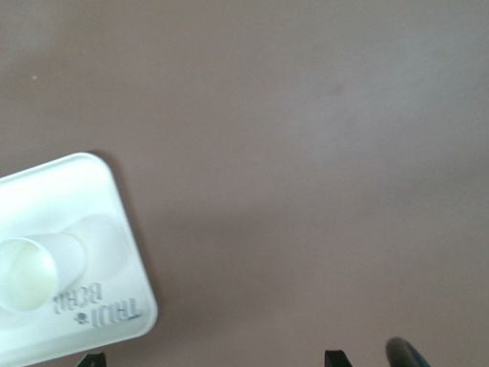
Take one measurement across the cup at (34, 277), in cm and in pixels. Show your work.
Physical size ≈ 7.2 cm
Edges: (30, 235), (38, 308)
Apparent size = √((38 - 30)² + (308 - 235)²) = 73 px
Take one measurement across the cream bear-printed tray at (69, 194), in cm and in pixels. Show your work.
Physical size ≈ 22.1 cm
Edges: (0, 179), (49, 358)
Apparent size = √((49 - 0)² + (358 - 179)²) = 186 px
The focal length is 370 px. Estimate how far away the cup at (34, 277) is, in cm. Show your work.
Distance = focal length × physical size / apparent size = 370 × 7.2 / 73 = 36.5 cm
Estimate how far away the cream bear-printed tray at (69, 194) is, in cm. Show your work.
Distance = focal length × physical size / apparent size = 370 × 22.1 / 186 = 44.0 cm
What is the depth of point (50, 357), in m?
0.445
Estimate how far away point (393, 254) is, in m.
0.405
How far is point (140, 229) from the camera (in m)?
0.423
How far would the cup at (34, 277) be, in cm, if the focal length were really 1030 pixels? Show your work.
Distance = focal length × physical size / apparent size = 1030 × 7.2 / 73 = 101.6 cm
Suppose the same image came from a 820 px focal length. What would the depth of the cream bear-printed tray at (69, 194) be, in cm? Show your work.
Distance = focal length × physical size / apparent size = 820 × 22.1 / 186 = 97.4 cm
